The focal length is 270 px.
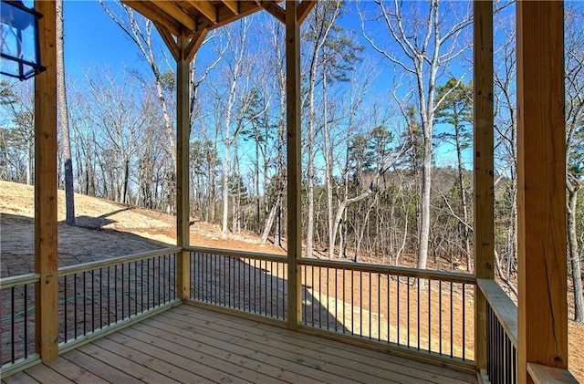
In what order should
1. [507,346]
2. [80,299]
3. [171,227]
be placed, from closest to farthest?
[507,346] < [80,299] < [171,227]

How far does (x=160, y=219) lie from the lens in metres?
10.6

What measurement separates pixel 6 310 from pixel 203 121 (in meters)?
9.02

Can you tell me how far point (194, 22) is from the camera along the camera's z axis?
3689 mm

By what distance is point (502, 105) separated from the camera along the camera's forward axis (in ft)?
19.1

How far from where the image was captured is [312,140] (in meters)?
9.03

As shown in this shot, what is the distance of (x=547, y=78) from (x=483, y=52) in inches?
57.4

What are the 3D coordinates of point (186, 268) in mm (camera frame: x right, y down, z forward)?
(-1474, 1072, 3822)

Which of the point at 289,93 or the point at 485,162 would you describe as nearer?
the point at 485,162

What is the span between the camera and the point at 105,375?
7.07ft

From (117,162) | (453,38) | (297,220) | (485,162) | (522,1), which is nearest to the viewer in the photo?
(522,1)

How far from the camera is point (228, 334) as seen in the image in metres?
2.87

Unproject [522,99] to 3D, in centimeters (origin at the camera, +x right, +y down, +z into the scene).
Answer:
(88, -35, 104)

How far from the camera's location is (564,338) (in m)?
0.97

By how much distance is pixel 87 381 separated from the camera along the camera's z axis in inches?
81.8

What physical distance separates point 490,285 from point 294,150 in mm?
2072

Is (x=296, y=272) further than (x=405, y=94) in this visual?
No

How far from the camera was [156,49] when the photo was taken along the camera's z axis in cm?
880

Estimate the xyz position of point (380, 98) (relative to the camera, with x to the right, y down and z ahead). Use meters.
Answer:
(2.71, -2.89, 8.40)

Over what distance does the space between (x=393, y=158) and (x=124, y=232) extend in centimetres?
836

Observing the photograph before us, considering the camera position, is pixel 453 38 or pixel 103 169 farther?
pixel 103 169

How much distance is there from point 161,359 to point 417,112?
8015mm

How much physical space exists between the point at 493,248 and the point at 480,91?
124 cm
